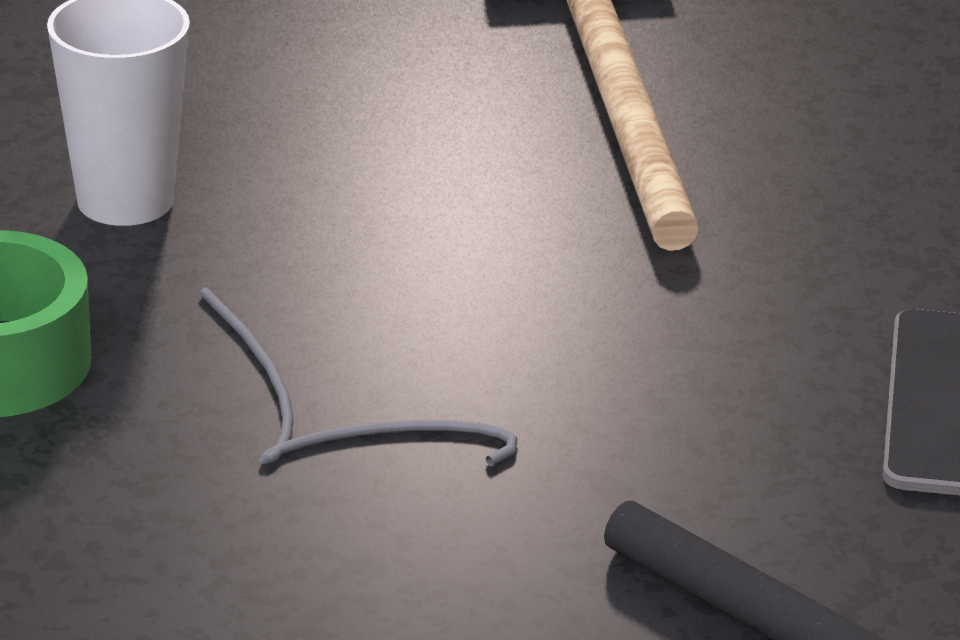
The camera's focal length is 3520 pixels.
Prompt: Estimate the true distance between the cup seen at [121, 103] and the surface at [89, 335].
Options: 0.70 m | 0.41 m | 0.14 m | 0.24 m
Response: 0.14 m

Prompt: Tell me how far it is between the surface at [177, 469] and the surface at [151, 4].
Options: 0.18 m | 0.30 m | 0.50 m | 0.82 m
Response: 0.30 m

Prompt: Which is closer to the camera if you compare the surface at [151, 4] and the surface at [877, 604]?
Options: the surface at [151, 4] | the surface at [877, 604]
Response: the surface at [877, 604]

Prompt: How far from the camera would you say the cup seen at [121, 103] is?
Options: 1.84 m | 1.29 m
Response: 1.84 m

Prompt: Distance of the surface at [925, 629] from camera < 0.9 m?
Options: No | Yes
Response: No

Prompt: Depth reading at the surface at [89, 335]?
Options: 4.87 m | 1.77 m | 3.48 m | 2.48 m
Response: 1.77 m

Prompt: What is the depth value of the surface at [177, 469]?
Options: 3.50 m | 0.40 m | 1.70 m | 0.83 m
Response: 1.70 m

